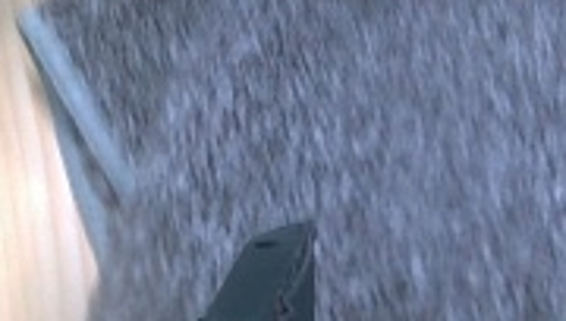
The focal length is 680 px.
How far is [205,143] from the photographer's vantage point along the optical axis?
0.155 metres

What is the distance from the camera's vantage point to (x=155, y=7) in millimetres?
190

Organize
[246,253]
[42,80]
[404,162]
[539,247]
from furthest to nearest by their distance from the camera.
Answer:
[42,80] > [404,162] > [539,247] > [246,253]

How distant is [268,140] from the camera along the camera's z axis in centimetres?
15.2

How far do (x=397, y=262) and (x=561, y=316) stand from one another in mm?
32

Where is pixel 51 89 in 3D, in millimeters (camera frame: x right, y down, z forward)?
(-57, -17, 185)

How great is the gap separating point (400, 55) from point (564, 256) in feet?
0.212

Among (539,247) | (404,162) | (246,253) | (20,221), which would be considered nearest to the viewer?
(246,253)

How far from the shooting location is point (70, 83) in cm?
17.9

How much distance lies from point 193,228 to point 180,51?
0.059m

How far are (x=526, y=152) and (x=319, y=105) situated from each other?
47 millimetres

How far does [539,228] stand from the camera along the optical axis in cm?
12.4

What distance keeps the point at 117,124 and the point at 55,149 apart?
19 mm

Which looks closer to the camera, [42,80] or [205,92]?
[205,92]

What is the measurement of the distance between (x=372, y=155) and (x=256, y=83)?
3.5 cm

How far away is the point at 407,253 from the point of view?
128mm

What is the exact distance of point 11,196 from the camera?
0.551ft

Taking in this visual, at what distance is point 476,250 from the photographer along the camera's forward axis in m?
0.126

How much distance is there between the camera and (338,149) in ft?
0.481

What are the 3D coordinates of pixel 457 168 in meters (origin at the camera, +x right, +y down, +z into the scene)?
(0.036, 0.002, 0.138)

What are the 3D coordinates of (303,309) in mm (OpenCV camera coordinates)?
(3, 19, 87)

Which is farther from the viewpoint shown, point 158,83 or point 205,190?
point 158,83

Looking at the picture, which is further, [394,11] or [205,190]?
[394,11]
